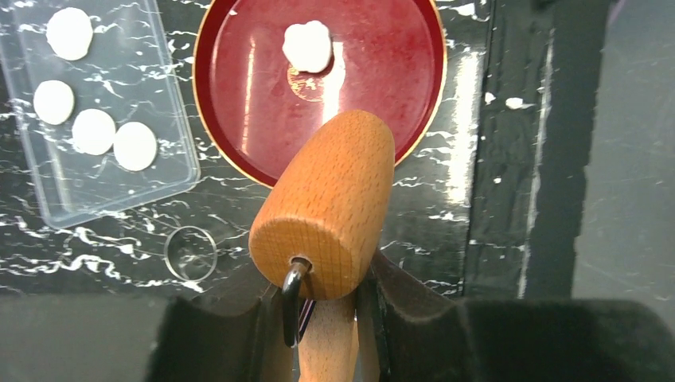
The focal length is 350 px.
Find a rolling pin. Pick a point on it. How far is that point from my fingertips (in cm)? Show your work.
Where the fingertips would meet: at (325, 235), depth ≈ 14.9 cm
Rolling pin: at (319, 219), depth ≈ 7.0 cm
Ahead = object depth − fingertip depth = 7.0 − 14.9 = -7.9 cm
Right of the fingertips ≈ 0.0 cm
Down from the fingertips ≈ -1.3 cm
Distance = √(ahead² + right² + down²) = √((-7.9)² + 0.0² + (-1.3)²) = 8.0 cm
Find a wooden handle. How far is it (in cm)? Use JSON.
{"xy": [329, 345], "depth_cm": 11.5}
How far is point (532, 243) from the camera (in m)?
0.395
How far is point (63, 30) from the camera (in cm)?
47.2
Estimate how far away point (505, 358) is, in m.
0.030
